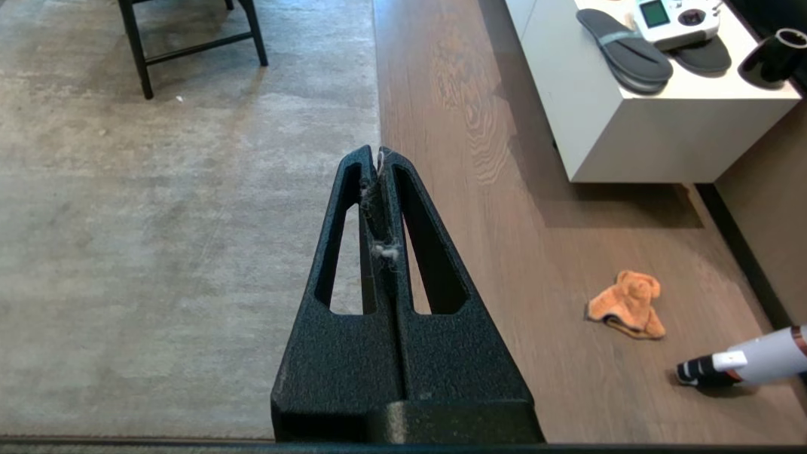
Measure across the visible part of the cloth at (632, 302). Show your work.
Real span ≈ 15.5 cm
Edge pixels: (621, 331), (644, 273)
Apparent span = √((644 - 621)² + (331 - 273)²) = 62 px
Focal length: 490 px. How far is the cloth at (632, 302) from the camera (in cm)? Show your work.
Depth = focal length × real span / apparent span = 490 × 15.5 / 62 = 122.5 cm
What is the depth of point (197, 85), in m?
1.629
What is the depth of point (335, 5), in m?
1.905
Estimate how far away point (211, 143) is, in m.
1.480
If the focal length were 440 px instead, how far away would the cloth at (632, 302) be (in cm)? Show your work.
Depth = focal length × real span / apparent span = 440 × 15.5 / 62 = 110.0 cm
